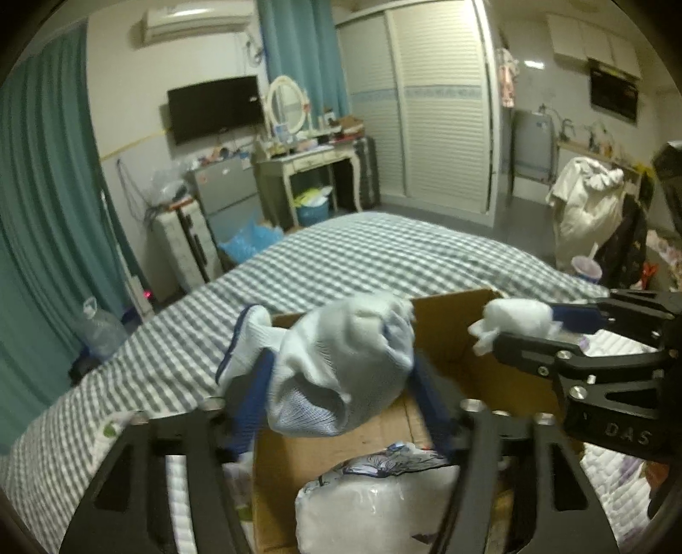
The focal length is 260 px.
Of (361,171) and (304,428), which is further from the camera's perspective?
(361,171)

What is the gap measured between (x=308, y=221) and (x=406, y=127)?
121.6cm

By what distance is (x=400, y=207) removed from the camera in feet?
7.76

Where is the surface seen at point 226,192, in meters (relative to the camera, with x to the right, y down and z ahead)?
(-0.686, -0.580, 1.454)

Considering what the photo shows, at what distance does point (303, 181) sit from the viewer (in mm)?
2041

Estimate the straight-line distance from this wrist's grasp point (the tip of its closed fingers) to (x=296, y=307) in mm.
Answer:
252

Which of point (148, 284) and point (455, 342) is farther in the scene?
point (148, 284)

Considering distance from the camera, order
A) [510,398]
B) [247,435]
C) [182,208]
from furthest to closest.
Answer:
[182,208] → [510,398] → [247,435]

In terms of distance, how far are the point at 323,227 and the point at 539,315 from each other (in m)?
0.49

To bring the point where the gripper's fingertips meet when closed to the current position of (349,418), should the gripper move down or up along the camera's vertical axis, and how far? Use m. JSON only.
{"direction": "down", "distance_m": 0.020}

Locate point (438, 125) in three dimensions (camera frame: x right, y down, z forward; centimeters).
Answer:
(81.2, -130.9, 172.9)

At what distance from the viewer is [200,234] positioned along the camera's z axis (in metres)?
1.39

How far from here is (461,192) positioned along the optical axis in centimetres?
193.4

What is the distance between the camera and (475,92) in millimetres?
1349

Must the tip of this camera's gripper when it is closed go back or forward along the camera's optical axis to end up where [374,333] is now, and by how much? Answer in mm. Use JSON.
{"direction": "back", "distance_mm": 32}

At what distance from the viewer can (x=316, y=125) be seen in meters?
2.04

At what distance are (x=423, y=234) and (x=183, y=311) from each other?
17.82 inches

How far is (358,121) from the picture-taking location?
1.95 m

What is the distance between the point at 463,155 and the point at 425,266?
1.88 meters

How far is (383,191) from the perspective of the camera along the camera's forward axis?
2512 mm

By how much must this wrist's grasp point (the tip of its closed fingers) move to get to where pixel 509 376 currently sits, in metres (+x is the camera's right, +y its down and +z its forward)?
(0.158, 0.048, 0.065)

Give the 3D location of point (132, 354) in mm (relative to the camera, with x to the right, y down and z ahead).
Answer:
(-305, 101, 294)

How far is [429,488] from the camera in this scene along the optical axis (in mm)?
75

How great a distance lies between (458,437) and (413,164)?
2423mm

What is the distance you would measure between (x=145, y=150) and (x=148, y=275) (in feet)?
2.92

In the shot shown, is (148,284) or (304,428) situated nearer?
(304,428)

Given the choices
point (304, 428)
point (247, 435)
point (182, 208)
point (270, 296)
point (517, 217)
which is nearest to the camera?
point (247, 435)
